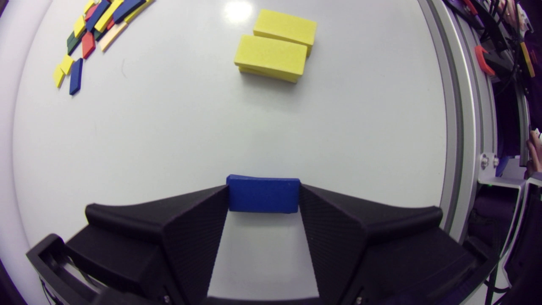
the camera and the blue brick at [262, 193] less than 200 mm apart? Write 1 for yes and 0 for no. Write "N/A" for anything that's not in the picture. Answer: 1
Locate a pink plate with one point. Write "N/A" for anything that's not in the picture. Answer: N/A
